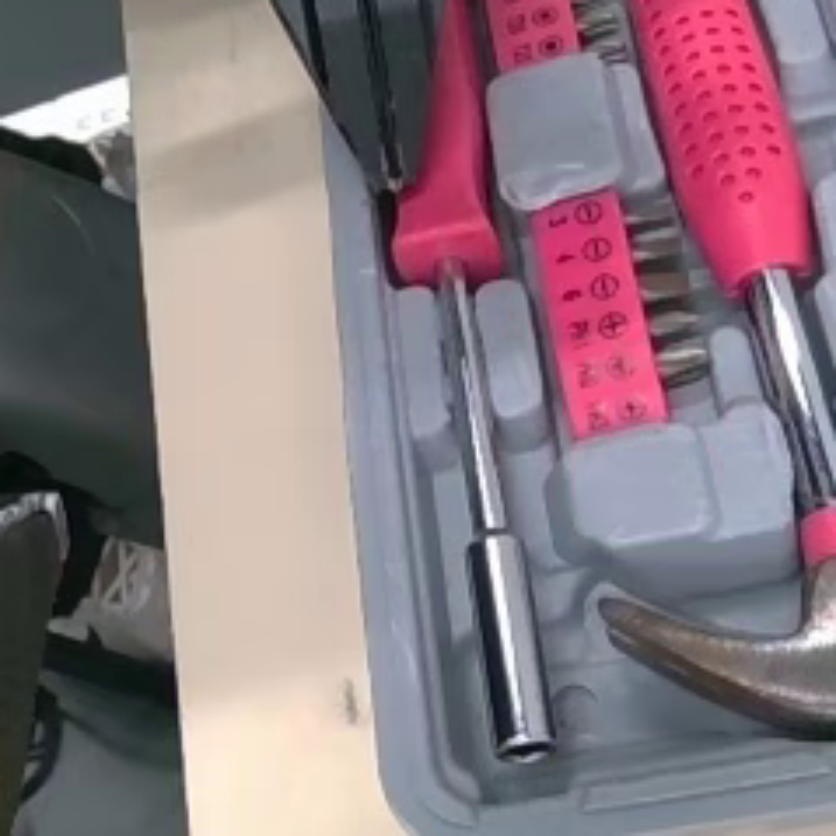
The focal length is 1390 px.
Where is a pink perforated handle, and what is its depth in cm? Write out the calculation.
Pixel: (711, 78)
Edges: (647, 83), (768, 50)
Size in pixels = √((768 - 647)² + (83 - 50)²) = 125 px
Actual size ≈ 2.2 cm
Depth = focal length × actual size / size in pixels = 1390 × 2.2 / 125 = 24.5 cm
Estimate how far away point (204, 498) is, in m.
0.253
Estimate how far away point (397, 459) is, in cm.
22.7
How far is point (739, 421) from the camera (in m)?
0.215
